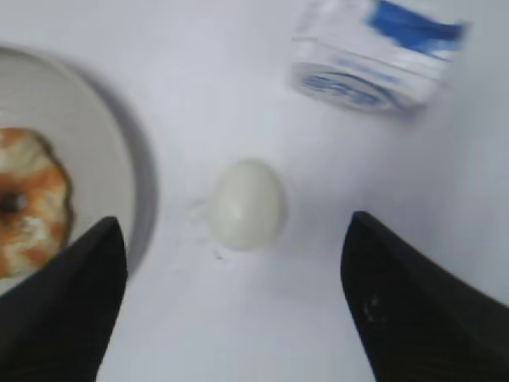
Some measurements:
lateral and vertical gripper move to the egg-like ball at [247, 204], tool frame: Right 12 mm / down 81 mm.
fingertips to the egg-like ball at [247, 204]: 185 mm.
